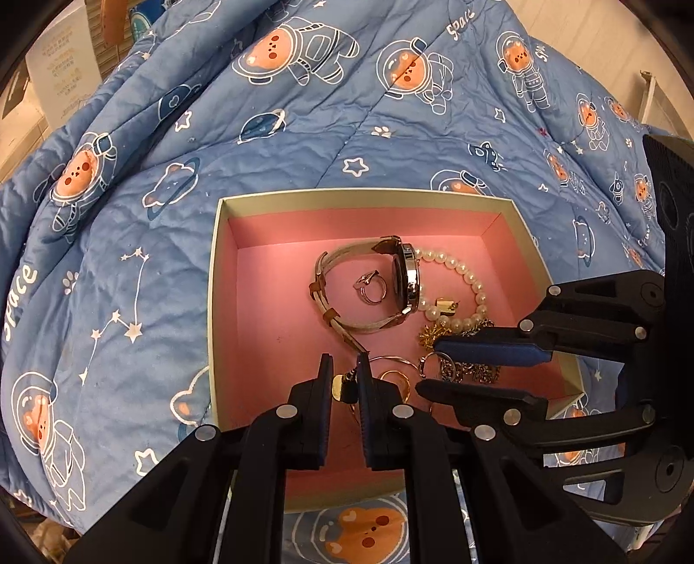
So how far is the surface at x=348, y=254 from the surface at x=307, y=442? 11.7 centimetres
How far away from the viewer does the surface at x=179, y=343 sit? 13.3 centimetres
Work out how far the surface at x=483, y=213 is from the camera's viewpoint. 17.8 centimetres
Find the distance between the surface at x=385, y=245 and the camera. 15.6 centimetres
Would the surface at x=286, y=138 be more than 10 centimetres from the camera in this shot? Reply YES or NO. YES
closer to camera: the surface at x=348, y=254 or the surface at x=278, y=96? the surface at x=348, y=254
